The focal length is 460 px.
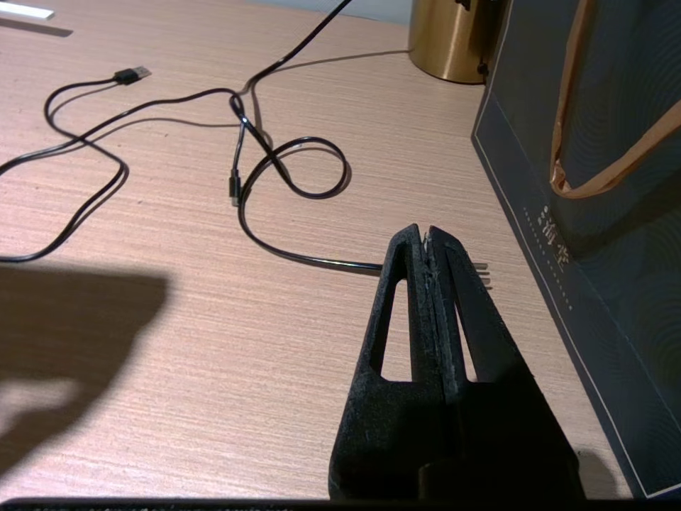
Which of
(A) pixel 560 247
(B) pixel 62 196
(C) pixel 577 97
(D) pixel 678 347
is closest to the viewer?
(D) pixel 678 347

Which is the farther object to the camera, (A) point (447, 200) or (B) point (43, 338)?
(A) point (447, 200)

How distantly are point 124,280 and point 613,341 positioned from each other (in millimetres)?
327

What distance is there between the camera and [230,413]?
280 millimetres

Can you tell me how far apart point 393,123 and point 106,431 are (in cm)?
35.1

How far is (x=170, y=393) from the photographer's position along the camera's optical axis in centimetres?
28.9

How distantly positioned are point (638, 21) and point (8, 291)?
41.4 centimetres

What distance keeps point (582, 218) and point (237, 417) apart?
0.808 ft

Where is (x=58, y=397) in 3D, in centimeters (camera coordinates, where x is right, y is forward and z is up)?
(-16.7, 28.8, -8.5)

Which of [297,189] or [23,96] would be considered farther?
[23,96]

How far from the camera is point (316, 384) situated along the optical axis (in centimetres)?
29.2

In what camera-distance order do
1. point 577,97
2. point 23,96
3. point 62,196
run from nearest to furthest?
point 577,97 → point 62,196 → point 23,96

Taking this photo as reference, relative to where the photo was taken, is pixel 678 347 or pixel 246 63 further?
pixel 246 63

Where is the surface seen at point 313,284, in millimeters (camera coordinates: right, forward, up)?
(-19, 339, -22)

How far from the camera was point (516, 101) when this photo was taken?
0.343 meters

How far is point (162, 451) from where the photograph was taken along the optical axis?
26.7 centimetres

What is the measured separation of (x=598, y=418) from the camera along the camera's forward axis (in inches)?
10.96

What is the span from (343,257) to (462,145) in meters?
0.181

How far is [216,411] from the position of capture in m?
0.282

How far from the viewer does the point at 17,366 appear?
30.0 centimetres

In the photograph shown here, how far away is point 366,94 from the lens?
1.603 ft

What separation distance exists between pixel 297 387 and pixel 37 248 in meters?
0.225

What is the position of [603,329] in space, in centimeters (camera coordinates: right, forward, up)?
(16.3, 26.7, -4.6)
